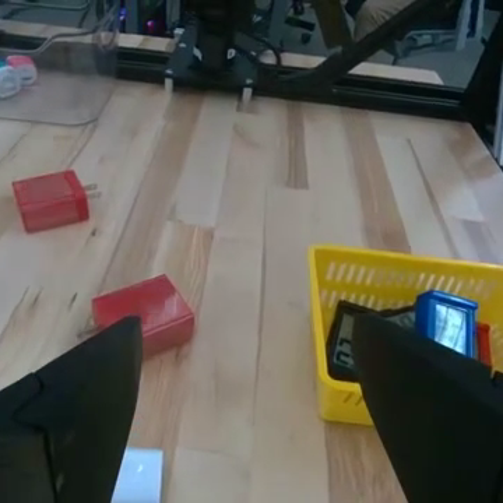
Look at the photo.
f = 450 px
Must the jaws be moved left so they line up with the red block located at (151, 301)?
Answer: yes
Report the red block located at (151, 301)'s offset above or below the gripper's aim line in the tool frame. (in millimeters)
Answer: down: 78
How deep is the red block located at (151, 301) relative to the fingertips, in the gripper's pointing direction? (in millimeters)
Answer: 182
